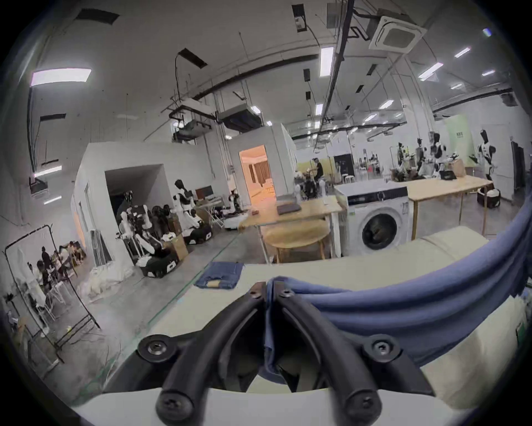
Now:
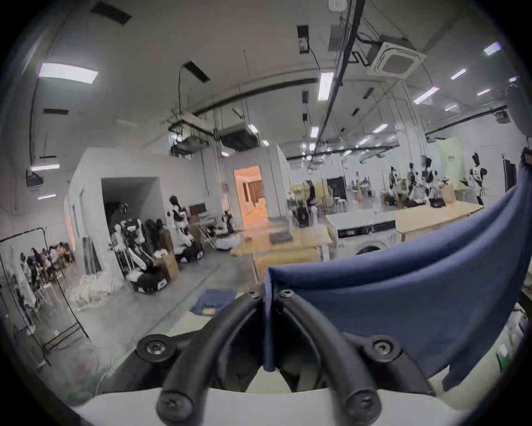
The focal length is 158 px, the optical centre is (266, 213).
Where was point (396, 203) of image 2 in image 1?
[405, 179]
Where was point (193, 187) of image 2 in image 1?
[198, 171]
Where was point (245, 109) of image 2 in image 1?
[246, 90]
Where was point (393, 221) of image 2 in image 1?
[405, 188]
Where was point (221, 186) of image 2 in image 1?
[227, 168]
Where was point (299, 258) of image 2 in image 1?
[309, 230]
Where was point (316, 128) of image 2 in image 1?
[320, 106]
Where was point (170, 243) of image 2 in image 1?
[178, 226]
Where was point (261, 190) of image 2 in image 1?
[268, 170]
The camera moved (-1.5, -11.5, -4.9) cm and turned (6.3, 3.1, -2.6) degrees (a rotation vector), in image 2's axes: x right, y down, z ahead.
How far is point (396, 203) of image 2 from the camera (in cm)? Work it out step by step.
Same point in image 1: (405, 179)
Lens distortion: too large to triangulate
Depth ≈ 470.9 cm
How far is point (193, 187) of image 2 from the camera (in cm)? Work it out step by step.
Same point in image 1: (198, 171)
Lens distortion: too large to triangulate
Depth ≈ 536.9 cm
